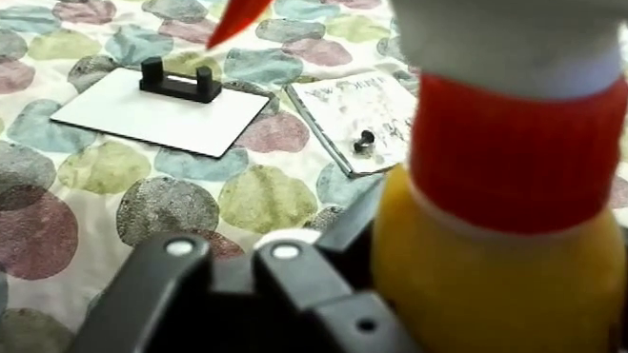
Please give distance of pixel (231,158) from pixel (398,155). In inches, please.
approx. 9.8 in

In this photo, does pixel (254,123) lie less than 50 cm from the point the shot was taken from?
nope

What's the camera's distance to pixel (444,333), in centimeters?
approx. 12.7 cm

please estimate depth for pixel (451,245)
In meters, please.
approx. 0.124 m

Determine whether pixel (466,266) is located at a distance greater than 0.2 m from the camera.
nope

